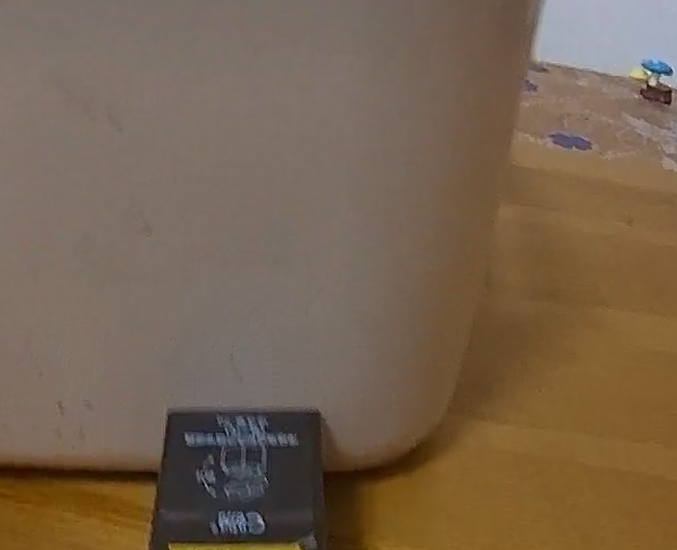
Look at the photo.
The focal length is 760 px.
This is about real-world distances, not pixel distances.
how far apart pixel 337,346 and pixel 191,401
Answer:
34 mm
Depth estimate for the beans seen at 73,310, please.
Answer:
The camera can't see the beans from here.
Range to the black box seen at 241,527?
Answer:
130 mm
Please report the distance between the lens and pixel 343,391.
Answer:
160 mm
